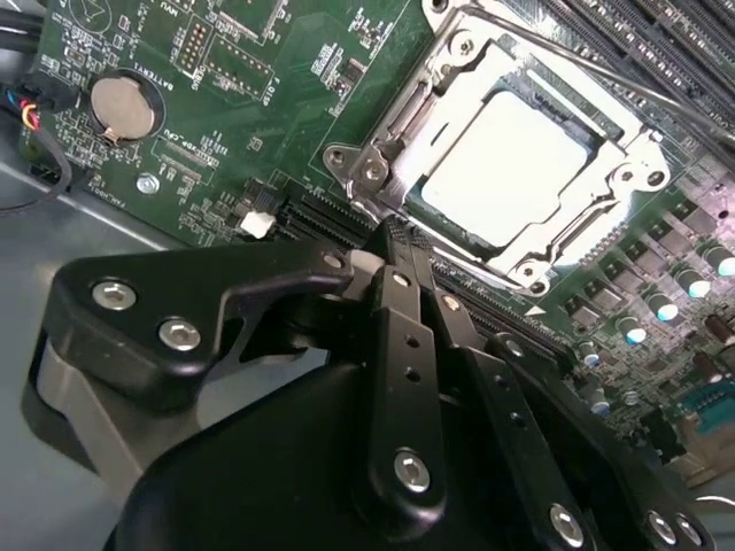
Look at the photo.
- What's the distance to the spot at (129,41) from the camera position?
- 13.8 centimeters.
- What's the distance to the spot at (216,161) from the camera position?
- 15.8 centimeters.
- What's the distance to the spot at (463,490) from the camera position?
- 7.1 centimeters.
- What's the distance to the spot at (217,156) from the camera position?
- 15.8 centimeters.
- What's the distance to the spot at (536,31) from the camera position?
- 13.1 centimeters.
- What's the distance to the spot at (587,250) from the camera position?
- 17.1 centimeters.
